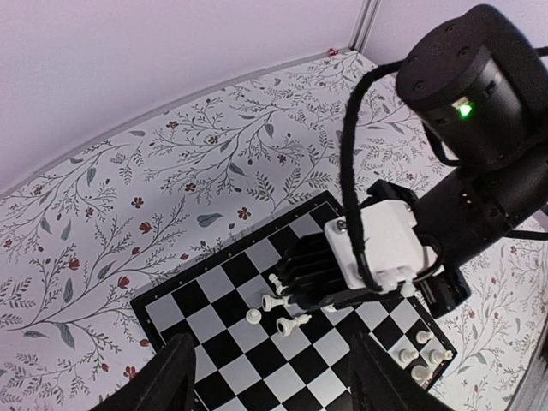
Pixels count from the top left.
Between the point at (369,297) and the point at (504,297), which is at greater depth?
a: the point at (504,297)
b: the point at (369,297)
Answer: a: the point at (504,297)
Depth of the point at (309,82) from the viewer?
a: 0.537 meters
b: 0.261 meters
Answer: a: 0.537 meters
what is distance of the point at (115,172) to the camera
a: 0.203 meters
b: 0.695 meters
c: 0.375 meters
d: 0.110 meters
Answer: c: 0.375 meters
